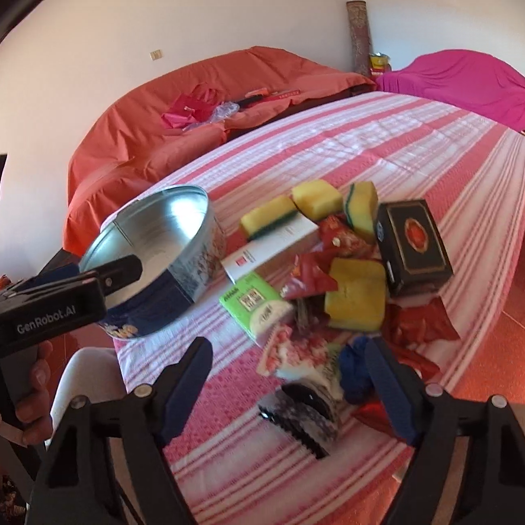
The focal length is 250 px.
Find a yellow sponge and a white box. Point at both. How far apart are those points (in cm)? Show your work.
Yellow sponge: at (356, 307), depth ≈ 21.3 cm
White box: at (266, 254), depth ≈ 28.3 cm
Offset in the image plane ≈ 10.0 cm
Depth offset = 28.3 - 21.3 = 7.0 cm
Straight-line distance = √(offset in the image plane² + depth offset²) = √(10.0² + 7.0²) = 12.2 cm
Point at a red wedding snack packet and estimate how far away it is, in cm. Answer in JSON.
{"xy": [336, 234], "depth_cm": 27.4}
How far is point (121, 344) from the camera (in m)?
0.273
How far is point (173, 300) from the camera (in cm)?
26.8
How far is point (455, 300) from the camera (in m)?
0.222
